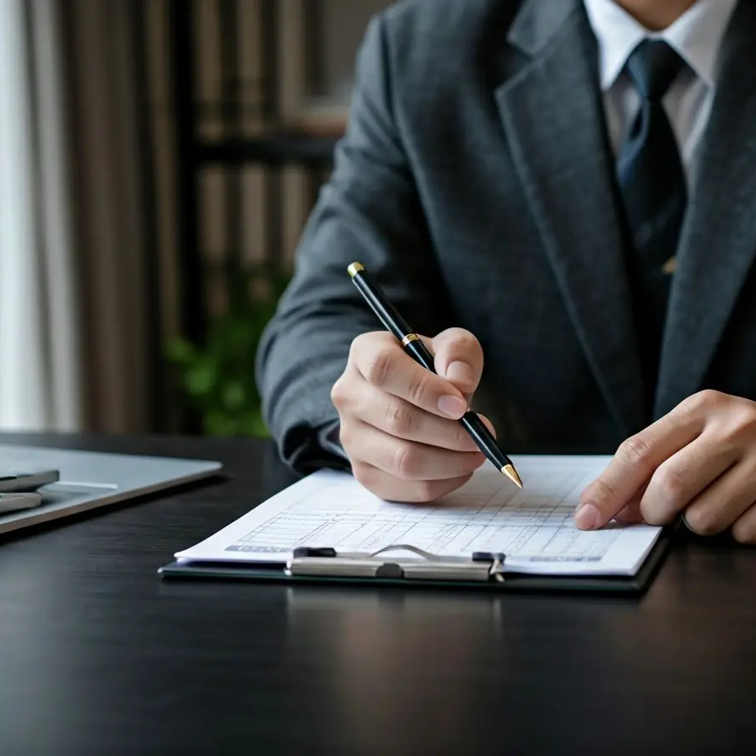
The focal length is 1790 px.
Q1. Looking at this photo, is the clipboard or the black ballpoint pen farther from where the picture was taken?
A1. the black ballpoint pen

Q2. Tell me the distance from the viewpoint to the white paper form at 441,523. A rough figure will do. Say it as you would aloud.
A2. thirty-four inches

Q3. What depth does the camera see the clipboard clip at? A rough figure will do. Say it as you would aloud.
A3. thirty inches

Q4. Identify the one closer to the camera: the spot at 728,199 or the spot at 735,511.
A4. the spot at 735,511

